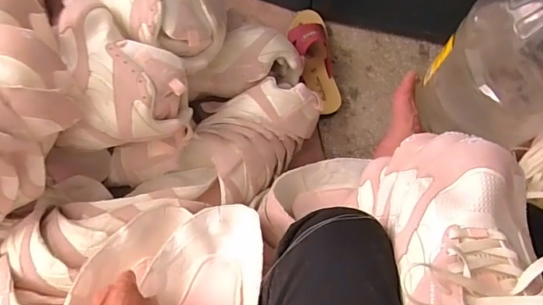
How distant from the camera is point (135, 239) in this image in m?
0.56

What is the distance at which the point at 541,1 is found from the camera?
0.46 m

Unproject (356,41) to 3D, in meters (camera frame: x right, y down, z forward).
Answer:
(0.180, -0.234, 0.839)

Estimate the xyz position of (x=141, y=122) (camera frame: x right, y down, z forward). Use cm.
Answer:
(-18.1, -4.1, 56.7)

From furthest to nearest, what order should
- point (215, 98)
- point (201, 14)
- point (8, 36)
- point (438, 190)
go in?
point (215, 98), point (201, 14), point (8, 36), point (438, 190)

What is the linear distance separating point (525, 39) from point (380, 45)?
1.234ft

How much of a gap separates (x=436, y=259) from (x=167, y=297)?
13.73 inches

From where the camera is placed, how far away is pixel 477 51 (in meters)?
0.54

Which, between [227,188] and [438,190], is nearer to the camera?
[438,190]

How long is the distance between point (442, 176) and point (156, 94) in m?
0.38

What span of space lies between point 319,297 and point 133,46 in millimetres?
429

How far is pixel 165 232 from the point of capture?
58.8cm

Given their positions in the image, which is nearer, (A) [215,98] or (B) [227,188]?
(B) [227,188]

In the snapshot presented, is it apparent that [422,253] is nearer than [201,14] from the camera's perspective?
Yes

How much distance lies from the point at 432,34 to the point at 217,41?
45.1 centimetres

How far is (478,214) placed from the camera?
1.154 feet

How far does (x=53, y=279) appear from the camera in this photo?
55.6cm

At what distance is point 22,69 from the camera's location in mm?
494

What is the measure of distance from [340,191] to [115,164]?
39.0cm

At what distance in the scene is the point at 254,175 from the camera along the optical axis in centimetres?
65.3

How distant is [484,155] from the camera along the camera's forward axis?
0.37m

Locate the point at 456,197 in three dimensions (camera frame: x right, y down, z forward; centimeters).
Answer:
(17.1, 4.2, 36.7)

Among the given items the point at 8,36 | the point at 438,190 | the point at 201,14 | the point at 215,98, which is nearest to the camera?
the point at 438,190
